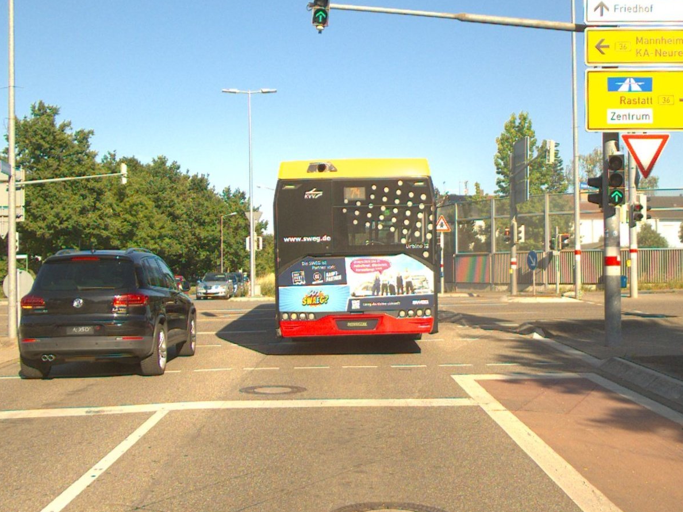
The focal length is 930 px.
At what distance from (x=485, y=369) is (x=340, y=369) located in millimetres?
2013

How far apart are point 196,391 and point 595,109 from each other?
8.41m

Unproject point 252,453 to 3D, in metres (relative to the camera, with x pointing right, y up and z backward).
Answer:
(-0.70, -1.48, -7.37)

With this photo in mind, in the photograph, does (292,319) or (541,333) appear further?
(541,333)

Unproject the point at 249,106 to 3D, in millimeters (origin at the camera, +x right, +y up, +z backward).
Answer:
(-4024, 6273, -40836)

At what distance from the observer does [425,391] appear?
1077 cm

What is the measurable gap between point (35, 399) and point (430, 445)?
525 centimetres

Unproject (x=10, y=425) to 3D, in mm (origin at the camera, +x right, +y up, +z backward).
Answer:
(-3194, -1563, -9123)

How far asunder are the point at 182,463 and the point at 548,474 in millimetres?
2748

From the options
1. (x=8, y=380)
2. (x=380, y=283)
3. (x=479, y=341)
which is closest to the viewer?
(x=8, y=380)

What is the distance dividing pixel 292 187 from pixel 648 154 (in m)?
6.08

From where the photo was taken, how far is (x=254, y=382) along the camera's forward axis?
11.6 meters

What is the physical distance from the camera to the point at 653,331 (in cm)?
1794

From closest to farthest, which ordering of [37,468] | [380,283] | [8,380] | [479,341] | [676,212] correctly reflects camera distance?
1. [37,468]
2. [8,380]
3. [380,283]
4. [479,341]
5. [676,212]

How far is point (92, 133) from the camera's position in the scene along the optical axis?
233 ft

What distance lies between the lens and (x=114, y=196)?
80284mm

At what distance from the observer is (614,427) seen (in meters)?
8.43

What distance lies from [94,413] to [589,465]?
512 cm

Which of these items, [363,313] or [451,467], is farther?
[363,313]

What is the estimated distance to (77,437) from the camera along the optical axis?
27.4 ft

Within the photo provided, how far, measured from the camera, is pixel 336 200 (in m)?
14.0

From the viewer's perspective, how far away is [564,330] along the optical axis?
18.0 metres
